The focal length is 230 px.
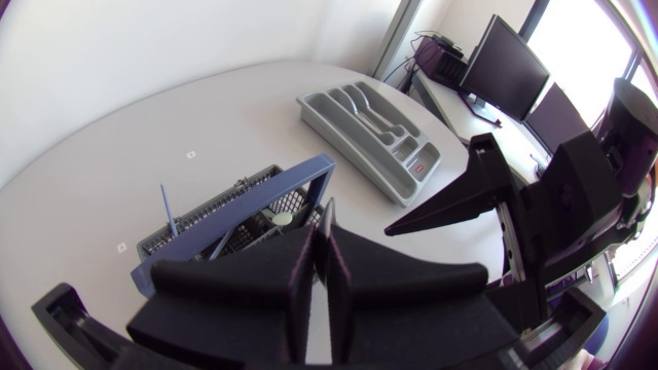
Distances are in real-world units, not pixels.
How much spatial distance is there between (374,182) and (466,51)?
1841 mm

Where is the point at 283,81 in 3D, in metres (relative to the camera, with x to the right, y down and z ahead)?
(-0.111, -0.265, 0.681)

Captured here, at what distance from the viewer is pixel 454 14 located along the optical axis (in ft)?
4.717

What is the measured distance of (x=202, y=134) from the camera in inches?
18.34

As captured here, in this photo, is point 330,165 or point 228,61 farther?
point 228,61

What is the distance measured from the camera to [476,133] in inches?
36.02

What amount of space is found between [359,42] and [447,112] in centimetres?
55.7

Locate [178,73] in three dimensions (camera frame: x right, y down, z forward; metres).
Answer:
(-0.394, -0.263, 0.528)

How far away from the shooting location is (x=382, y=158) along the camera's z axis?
1.787 ft

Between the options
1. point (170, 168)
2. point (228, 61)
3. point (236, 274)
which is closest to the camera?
point (236, 274)

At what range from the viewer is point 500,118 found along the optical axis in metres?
1.265

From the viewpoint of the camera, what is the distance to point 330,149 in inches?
21.51

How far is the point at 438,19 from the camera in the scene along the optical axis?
147.0cm

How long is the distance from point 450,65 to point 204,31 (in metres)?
1.213

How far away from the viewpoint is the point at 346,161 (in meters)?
0.535

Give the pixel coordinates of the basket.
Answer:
(196, 220)

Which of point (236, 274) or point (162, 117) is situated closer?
point (236, 274)

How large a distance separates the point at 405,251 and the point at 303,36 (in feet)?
2.589
